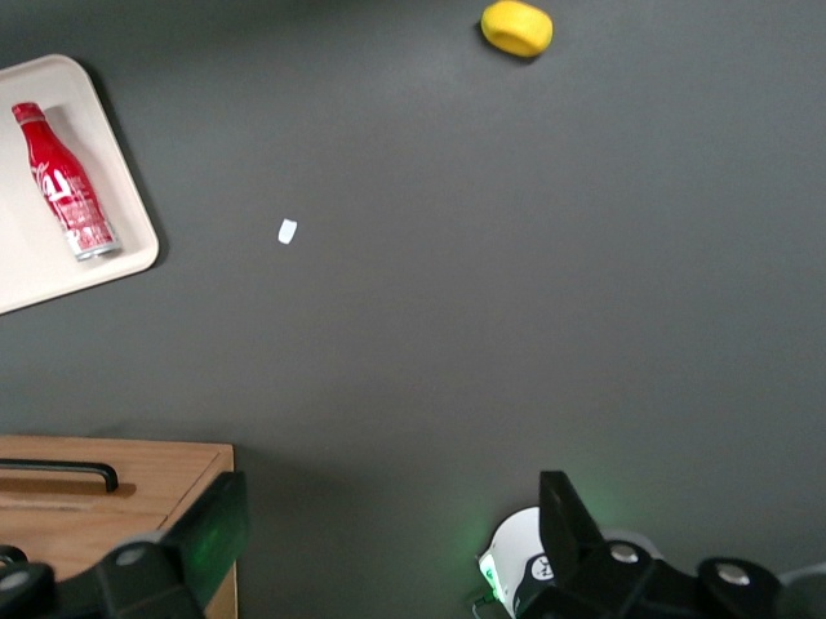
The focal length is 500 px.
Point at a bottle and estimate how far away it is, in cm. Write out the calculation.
Position in the image: (61, 179)
Edges: (40, 190), (82, 169)
Size in the image = sqrt((82 - 40)**2 + (190 - 169)**2) = 47 px
Actual size ~ 5.2 cm
Distance from the camera = focal length * actual size / size in the image = 500 * 5.2 / 47 = 55.3 cm
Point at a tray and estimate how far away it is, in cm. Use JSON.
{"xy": [41, 270], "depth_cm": 64.9}
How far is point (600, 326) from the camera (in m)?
0.70
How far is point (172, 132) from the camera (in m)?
0.62
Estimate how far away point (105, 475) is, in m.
0.56
